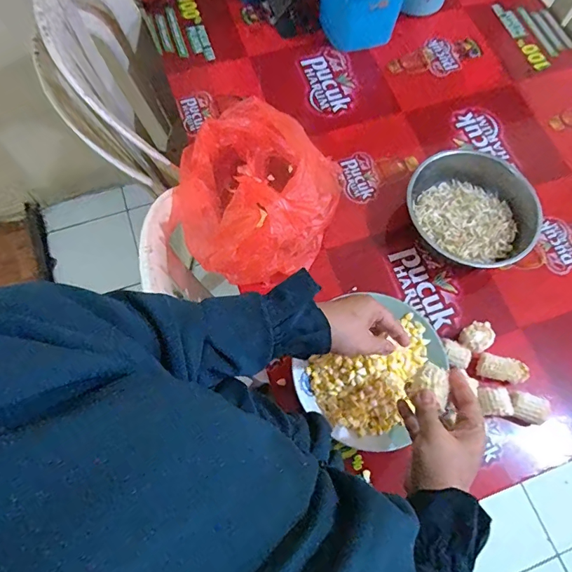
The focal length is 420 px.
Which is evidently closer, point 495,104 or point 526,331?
point 526,331

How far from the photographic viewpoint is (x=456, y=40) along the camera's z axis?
82.4cm

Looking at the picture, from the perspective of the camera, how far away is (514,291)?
0.64m

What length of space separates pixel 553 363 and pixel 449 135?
0.42 m

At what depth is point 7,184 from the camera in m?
1.48

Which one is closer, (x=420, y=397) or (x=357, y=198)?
(x=420, y=397)

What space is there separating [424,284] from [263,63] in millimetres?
529

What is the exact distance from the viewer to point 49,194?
5.135 ft

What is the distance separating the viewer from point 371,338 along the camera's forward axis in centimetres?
43.7

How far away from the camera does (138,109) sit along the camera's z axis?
0.99 m

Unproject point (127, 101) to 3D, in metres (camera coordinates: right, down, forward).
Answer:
(-0.353, -0.411, 0.927)

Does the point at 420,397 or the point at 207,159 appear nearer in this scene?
the point at 420,397

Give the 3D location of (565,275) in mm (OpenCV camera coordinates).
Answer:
(441, -16, 656)

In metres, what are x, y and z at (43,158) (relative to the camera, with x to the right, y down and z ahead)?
(-0.849, -0.448, 1.455)

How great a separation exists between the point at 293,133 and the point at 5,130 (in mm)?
1196

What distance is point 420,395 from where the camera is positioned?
0.45 meters

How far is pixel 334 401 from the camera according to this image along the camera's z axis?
1.774 feet

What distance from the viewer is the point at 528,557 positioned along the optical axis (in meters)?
1.18

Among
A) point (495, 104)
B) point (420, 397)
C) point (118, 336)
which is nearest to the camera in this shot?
point (118, 336)

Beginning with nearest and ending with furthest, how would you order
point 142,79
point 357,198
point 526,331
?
point 526,331, point 357,198, point 142,79

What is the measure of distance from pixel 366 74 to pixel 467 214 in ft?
1.13

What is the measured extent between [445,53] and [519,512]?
4.248ft

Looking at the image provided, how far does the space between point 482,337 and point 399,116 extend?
432mm
